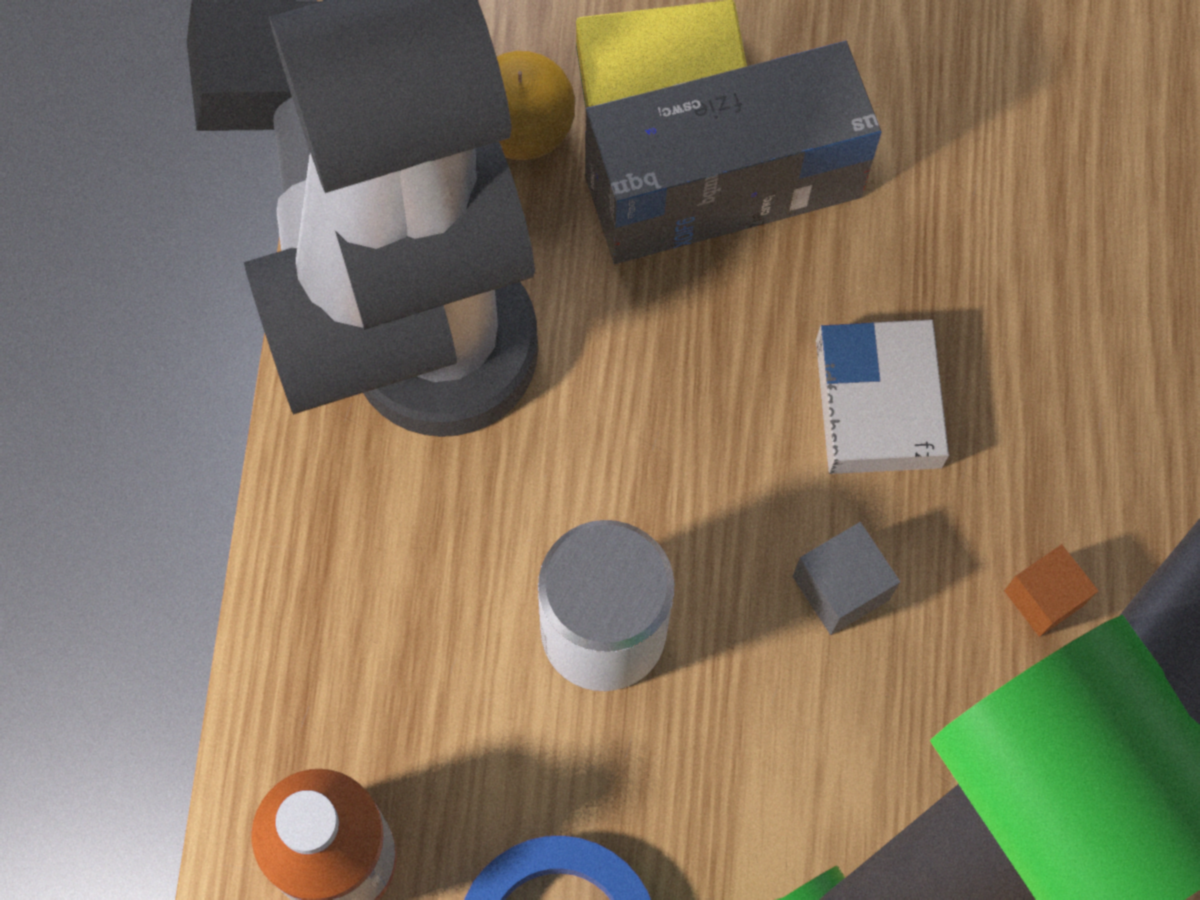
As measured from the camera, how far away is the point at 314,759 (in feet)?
3.84

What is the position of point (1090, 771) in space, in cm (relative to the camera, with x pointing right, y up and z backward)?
(14.3, -9.4, -59.0)

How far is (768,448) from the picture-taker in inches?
48.69

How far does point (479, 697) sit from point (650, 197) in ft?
1.02

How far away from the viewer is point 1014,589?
119.2 cm

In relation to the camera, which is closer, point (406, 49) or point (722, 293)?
point (406, 49)

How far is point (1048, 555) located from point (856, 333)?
177mm

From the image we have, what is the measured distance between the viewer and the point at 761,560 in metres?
1.21

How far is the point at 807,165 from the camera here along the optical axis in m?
1.22

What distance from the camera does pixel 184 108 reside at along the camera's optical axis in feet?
7.03

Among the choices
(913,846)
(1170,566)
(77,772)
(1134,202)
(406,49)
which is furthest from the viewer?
(77,772)

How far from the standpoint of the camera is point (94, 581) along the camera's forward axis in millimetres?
1974

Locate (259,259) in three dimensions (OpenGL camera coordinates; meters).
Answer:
(-0.187, 0.104, -1.108)

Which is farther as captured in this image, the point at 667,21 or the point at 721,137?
the point at 667,21

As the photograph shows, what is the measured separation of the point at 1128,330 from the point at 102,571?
3.613ft

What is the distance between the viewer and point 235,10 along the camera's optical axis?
1.15 meters
